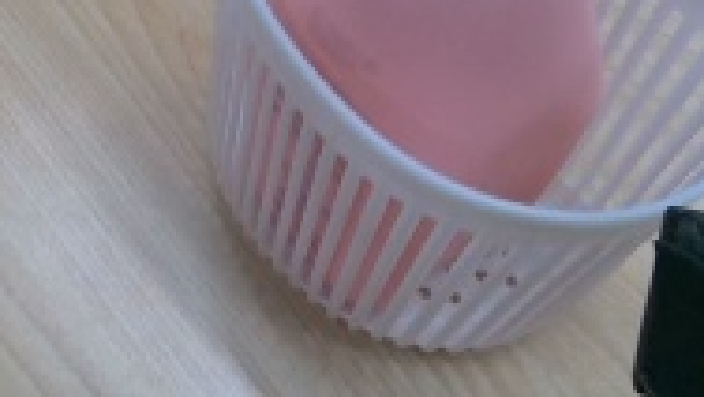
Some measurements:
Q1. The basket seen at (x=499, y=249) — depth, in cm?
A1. Depth: 16.6 cm.

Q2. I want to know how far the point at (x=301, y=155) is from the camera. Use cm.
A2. About 18.0 cm from the camera.

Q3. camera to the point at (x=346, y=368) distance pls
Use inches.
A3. Approximately 9.0 in.

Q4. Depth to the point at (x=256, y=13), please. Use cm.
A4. That's 16.7 cm.

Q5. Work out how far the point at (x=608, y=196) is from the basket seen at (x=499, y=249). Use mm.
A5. I get 84 mm.

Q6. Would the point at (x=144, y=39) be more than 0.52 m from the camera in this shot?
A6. No

